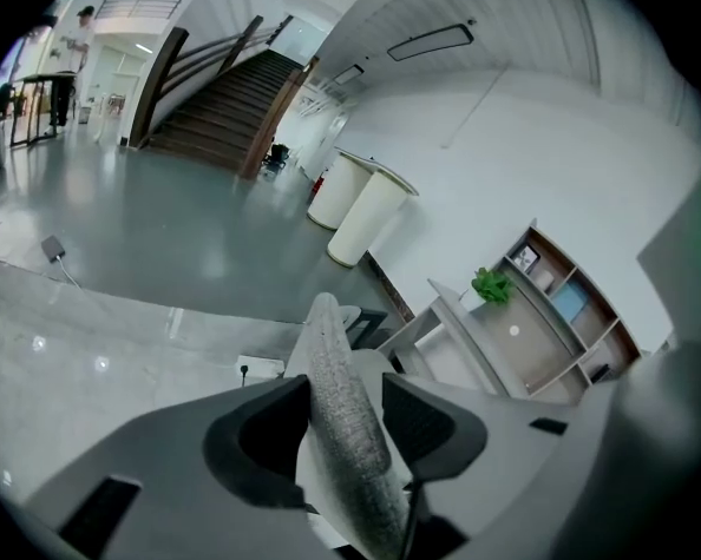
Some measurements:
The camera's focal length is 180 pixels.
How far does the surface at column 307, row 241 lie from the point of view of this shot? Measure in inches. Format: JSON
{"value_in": 53.2}
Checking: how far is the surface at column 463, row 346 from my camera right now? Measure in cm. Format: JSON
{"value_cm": 57.7}
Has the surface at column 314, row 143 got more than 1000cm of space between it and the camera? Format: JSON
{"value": false}
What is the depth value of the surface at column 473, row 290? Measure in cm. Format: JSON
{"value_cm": 74.2}
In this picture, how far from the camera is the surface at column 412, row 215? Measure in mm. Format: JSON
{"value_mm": 1412}
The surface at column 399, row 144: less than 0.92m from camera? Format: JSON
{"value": false}
